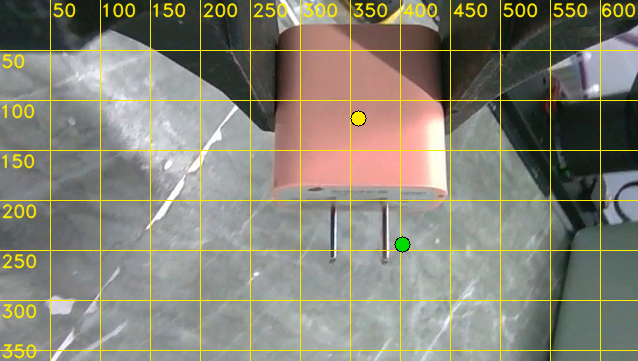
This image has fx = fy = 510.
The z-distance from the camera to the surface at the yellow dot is 0.120m.
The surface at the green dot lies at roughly 0.284m from the camera.
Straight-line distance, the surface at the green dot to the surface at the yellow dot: 0.176m.
